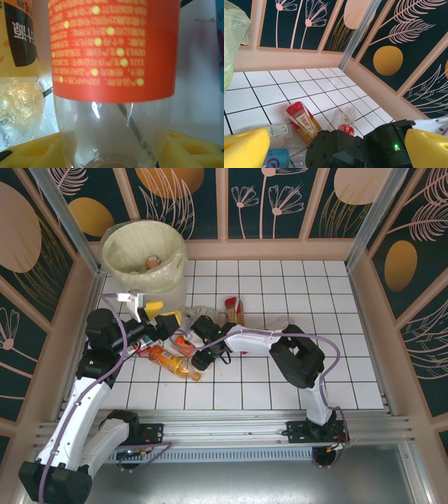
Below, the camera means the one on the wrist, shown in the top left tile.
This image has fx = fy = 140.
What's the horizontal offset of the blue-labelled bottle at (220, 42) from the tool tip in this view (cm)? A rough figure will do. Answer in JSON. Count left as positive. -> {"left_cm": -7}
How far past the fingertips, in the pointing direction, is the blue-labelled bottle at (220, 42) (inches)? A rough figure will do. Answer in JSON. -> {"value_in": 1}
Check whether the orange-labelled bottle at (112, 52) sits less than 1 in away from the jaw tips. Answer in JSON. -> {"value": false}
